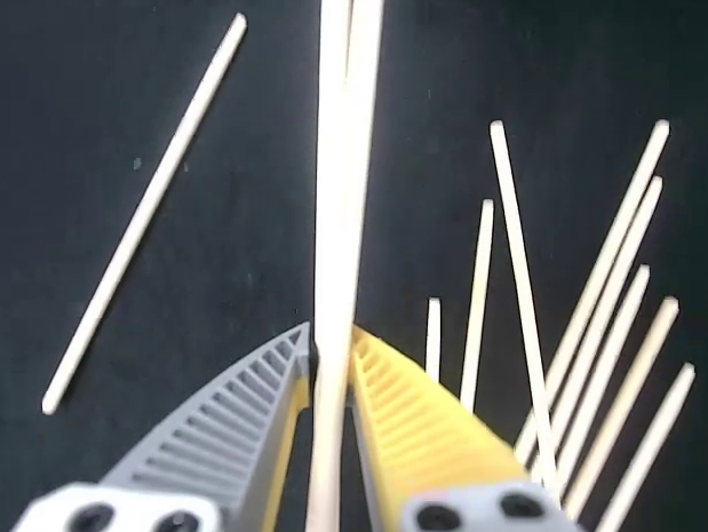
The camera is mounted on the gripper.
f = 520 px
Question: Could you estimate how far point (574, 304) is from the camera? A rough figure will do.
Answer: 22 centimeters

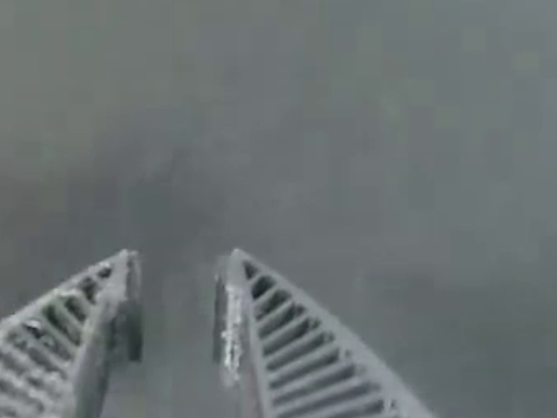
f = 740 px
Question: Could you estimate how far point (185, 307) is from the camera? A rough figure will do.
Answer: 32 centimeters

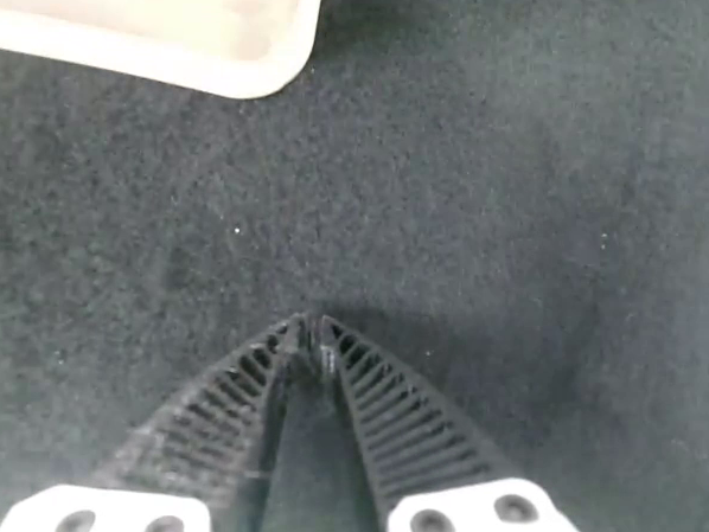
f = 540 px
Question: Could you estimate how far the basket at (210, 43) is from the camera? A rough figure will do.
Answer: 12 centimeters

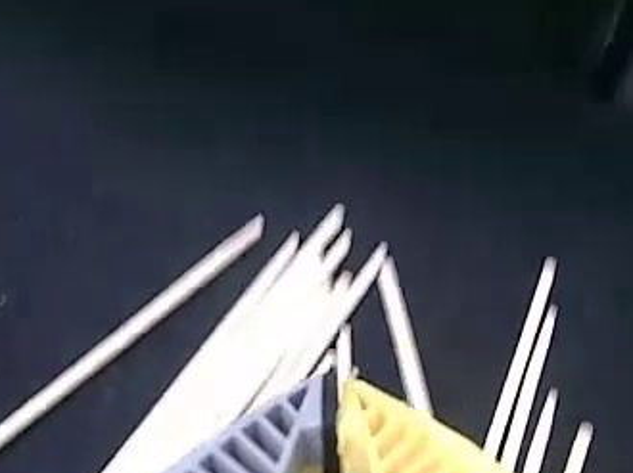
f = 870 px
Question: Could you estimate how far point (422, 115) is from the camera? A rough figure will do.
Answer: 44 centimeters

